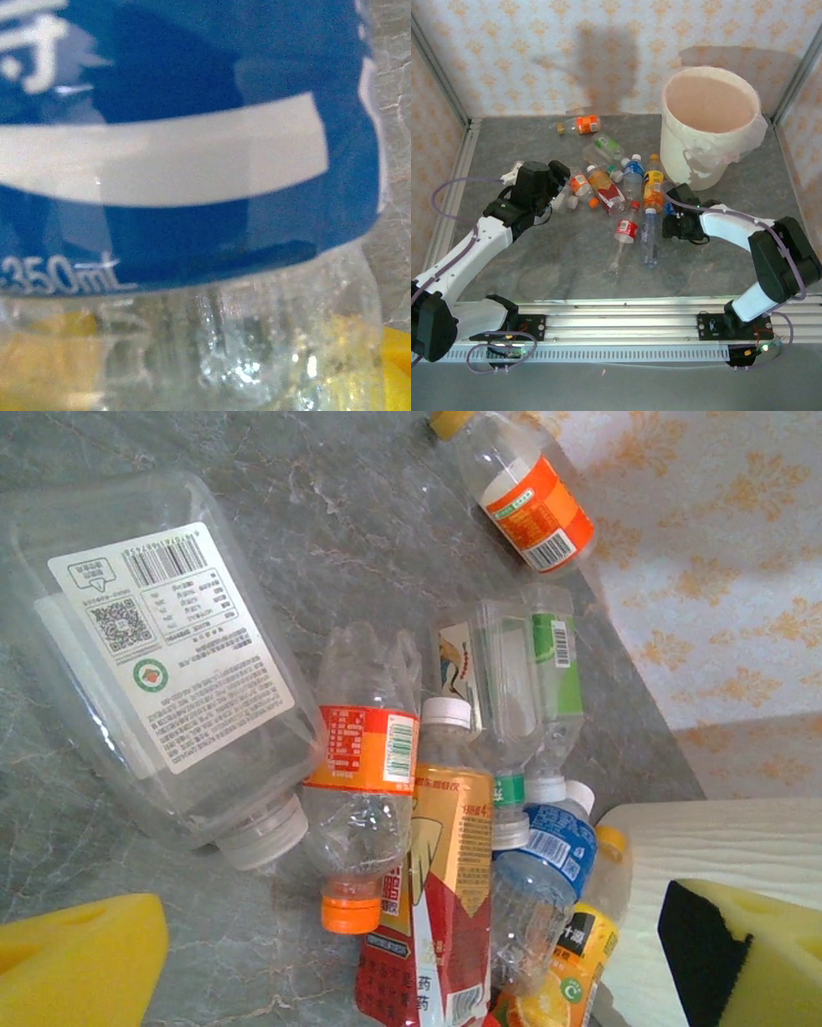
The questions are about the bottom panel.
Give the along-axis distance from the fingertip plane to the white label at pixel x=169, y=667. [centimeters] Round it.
approximately 11 centimeters

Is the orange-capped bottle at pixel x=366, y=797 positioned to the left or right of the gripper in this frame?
left

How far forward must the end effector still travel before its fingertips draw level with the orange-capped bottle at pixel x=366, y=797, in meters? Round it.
approximately 0.13 meters

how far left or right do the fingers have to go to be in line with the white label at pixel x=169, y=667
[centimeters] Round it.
left by 9 centimeters

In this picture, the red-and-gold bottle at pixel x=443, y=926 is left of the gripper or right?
right

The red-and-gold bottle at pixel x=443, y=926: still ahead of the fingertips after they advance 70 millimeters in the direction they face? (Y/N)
Y

